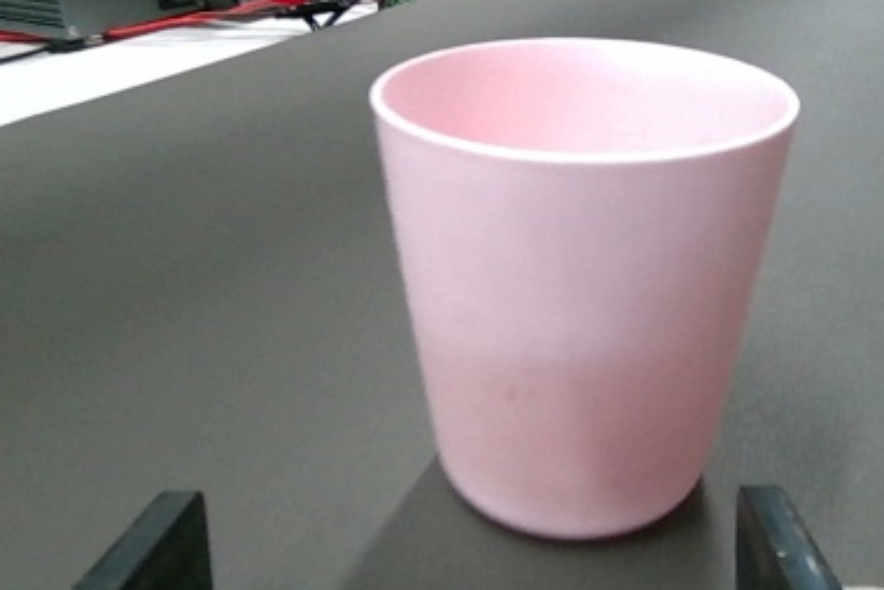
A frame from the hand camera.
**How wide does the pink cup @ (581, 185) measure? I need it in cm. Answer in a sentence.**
The pink cup @ (581, 185) is roughly 6.0 cm across.

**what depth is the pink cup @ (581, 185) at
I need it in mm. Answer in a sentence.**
Relative to the camera, the pink cup @ (581, 185) sits at a depth of 129 mm.

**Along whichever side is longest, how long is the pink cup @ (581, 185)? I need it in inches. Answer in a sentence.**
The longest measurement of the pink cup @ (581, 185) is around 3.9 in.

